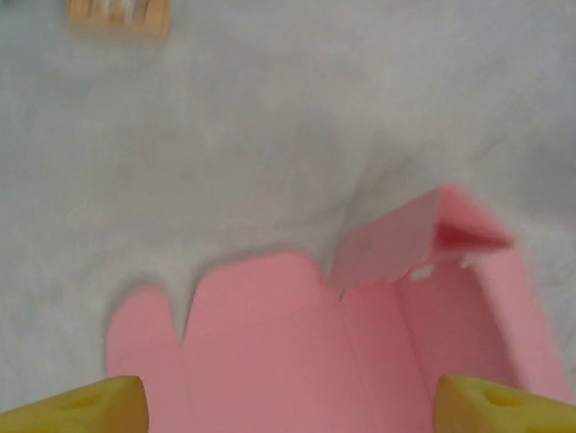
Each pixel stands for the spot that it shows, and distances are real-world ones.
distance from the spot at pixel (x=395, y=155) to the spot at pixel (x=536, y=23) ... 20 cm
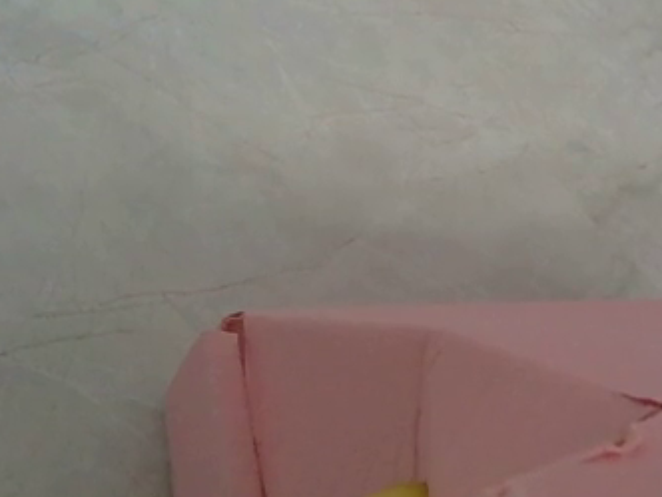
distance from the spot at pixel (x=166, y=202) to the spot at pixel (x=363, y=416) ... 11 cm
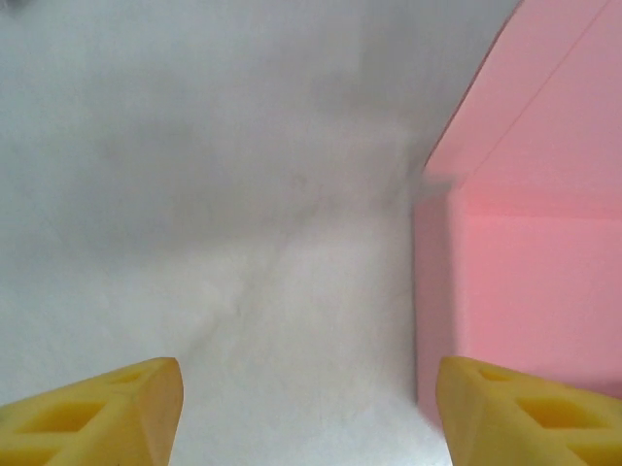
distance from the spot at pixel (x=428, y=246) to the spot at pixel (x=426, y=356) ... 5 cm
